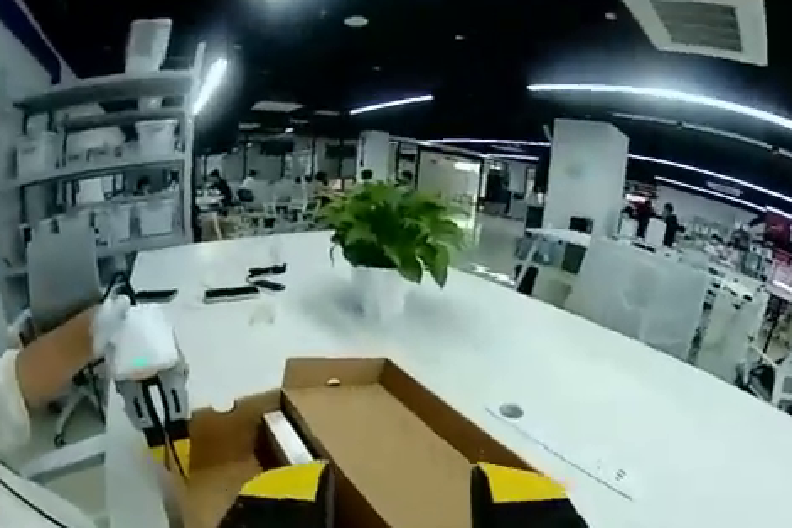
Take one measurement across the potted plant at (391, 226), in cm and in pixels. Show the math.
Physical size ≈ 25.7 cm
Opposite edges: (370, 182), (418, 282)
Size in pixels = √((418 - 370)² + (282 - 182)²) = 111 px
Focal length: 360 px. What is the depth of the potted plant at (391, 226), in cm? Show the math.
Depth = focal length × physical size / size in pixels = 360 × 25.7 / 111 = 83.4 cm
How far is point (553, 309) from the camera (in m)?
1.052
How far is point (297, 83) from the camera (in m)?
4.159
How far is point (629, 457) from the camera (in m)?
0.422
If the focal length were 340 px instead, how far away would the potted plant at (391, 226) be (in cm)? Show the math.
Depth = focal length × physical size / size in pixels = 340 × 25.7 / 111 = 78.7 cm
